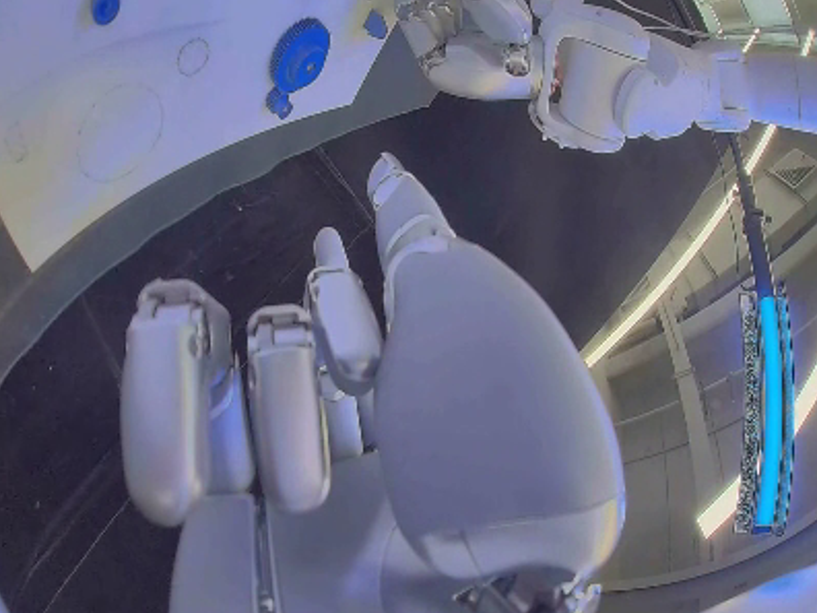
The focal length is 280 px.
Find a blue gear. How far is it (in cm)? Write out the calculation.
Pixel: (300, 56)
Edges: (287, 91), (311, 18)
Size in the image = sqrt((311 - 287)**2 + (91 - 18)**2) = 77 px
True size ~ 5.5 cm
Depth = focal length * true size / size in the image = 280 * 5.5 / 77 = 20.0 cm
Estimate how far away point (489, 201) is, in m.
0.988
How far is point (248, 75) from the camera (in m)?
0.179
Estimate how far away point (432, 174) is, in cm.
98.9
